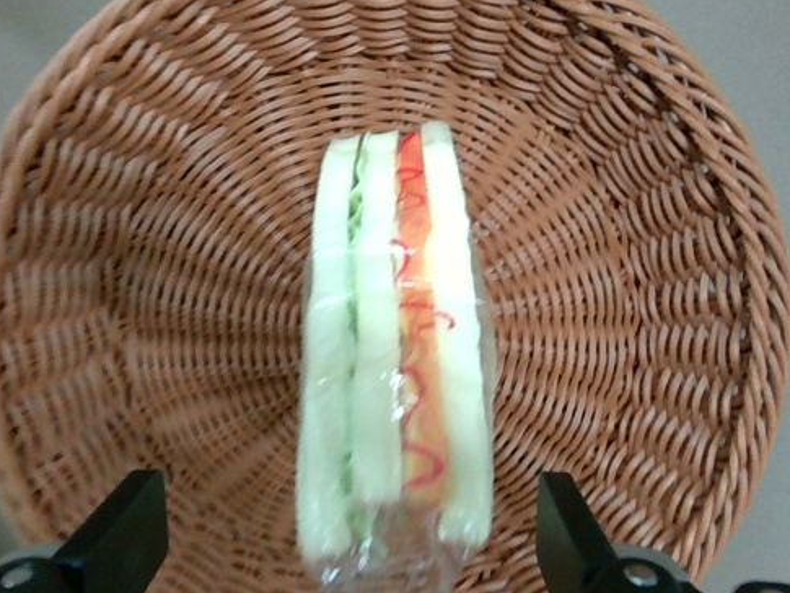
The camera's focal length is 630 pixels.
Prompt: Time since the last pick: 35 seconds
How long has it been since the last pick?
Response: It has been 35 seconds since the last pick.

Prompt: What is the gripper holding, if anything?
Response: The gripper isn't holding anything; its fingers are open.

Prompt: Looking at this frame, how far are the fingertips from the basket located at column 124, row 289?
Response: Roughly 0.148m.

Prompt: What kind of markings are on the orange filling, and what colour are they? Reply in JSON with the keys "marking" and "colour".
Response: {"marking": "squiggly lines", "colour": "red"}

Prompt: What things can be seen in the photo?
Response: A wrapped sandwich, a round wicker basket and two black gripper fingers are in view.

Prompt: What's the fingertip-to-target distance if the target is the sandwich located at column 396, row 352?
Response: roughly 0.035m

